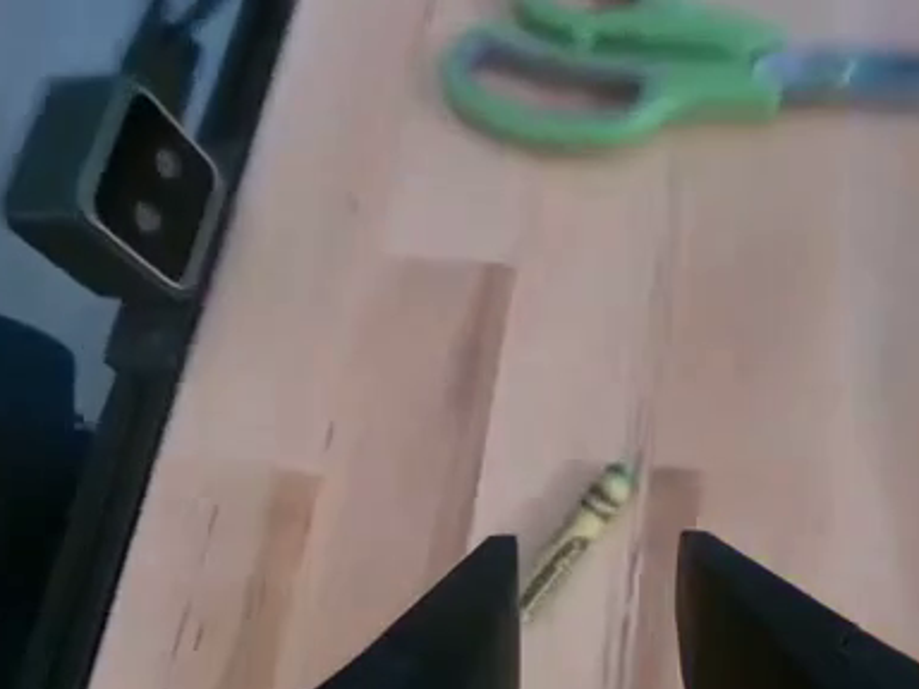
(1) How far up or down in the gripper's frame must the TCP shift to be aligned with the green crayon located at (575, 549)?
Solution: The gripper should go 0.040 metres down.
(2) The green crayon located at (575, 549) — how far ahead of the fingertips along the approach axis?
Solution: That'd be 0.074 metres.
